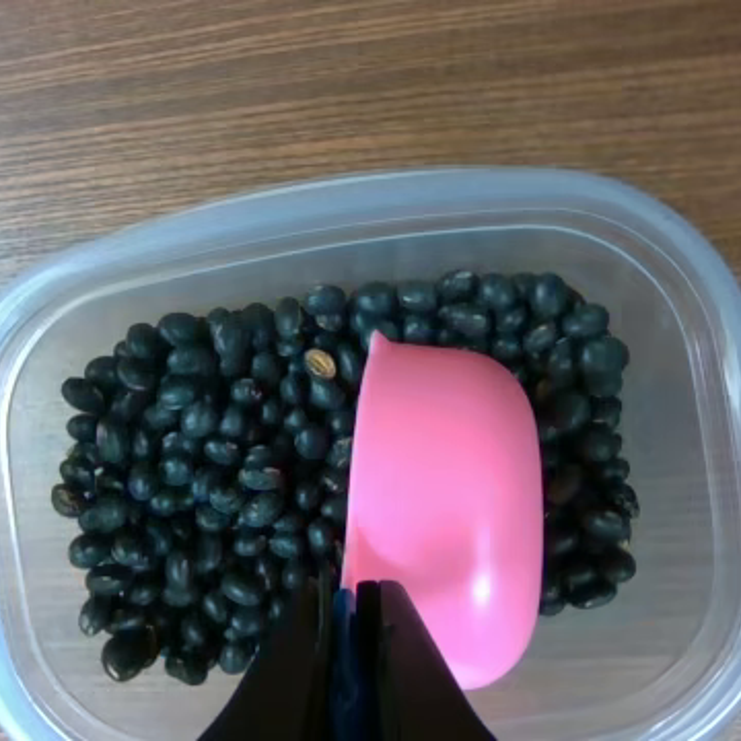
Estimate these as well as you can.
Question: fingertips to the pink scoop at x=451, y=548 under 2 cm? Reply YES or NO.
Answer: NO

